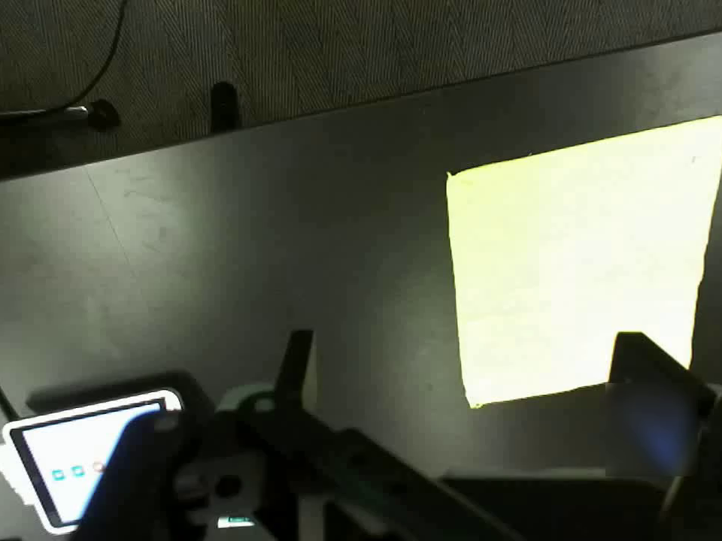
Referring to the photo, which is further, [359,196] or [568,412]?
[568,412]

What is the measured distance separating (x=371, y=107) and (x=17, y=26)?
1.122 metres

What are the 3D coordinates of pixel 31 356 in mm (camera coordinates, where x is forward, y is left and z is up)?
(788, 471, -123)

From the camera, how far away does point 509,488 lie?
0.093 metres

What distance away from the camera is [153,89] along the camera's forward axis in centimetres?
135.3

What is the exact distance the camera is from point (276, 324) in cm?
75.4

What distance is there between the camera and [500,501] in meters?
0.089

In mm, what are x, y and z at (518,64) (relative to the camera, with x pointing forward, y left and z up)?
(1334, -380, 499)

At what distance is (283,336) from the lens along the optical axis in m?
0.763

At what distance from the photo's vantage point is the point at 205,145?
0.634 m

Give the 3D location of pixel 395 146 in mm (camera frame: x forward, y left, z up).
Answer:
(631, -39, 142)

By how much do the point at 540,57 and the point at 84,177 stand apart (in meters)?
1.089

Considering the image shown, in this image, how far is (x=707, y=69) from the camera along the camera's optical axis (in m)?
0.585

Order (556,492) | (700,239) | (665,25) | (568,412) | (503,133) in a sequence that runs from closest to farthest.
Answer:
(556,492) → (503,133) → (700,239) → (568,412) → (665,25)

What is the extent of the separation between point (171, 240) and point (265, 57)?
0.784 metres

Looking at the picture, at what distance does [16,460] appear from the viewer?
2.719 ft

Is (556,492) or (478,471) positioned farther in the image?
(478,471)

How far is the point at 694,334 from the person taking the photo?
749mm

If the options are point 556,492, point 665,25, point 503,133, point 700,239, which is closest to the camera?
point 556,492

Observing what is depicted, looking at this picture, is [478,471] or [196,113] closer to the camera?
[478,471]

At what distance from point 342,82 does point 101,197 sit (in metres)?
0.820

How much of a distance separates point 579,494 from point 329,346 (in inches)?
27.05

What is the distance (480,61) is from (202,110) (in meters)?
0.690
